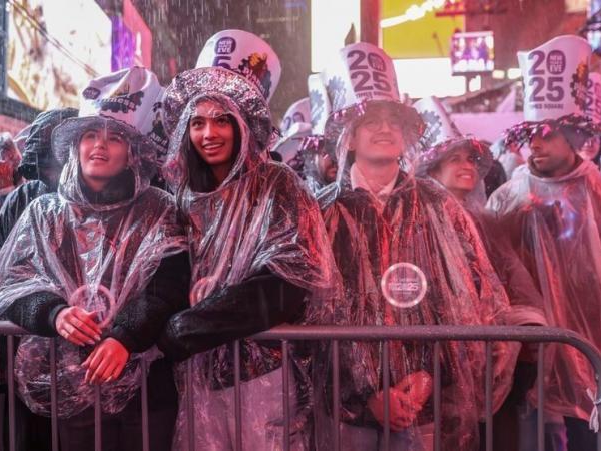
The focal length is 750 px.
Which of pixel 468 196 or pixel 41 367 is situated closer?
pixel 41 367

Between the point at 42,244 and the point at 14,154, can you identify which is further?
the point at 14,154

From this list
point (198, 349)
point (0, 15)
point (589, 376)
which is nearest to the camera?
point (198, 349)

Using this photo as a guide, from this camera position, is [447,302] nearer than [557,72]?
Yes

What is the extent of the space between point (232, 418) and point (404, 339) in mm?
615

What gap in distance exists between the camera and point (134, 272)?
2.44 meters

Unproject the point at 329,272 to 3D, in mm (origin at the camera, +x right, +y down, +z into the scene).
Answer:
(91, 149, 2397)

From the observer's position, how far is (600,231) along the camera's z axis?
3432 millimetres

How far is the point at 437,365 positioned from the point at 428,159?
1362mm

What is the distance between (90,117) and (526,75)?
6.85 ft

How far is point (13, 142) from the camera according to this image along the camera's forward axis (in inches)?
177

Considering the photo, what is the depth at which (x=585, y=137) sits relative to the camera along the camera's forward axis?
3.45 metres

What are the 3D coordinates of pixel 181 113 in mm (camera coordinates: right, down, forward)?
(-416, -392, 2621)

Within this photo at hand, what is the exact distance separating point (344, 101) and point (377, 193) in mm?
474

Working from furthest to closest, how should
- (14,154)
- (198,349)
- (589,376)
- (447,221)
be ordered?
(14,154), (589,376), (447,221), (198,349)

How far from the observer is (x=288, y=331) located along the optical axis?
2261 millimetres

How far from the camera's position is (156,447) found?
246 centimetres

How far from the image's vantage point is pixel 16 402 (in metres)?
2.93

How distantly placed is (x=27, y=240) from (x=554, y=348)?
7.25ft

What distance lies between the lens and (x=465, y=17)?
25.6 m

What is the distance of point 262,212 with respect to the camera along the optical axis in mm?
2428

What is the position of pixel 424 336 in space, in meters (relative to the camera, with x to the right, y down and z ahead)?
(0.36, 0.32, 2.20)

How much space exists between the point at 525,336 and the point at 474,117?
9.79 m
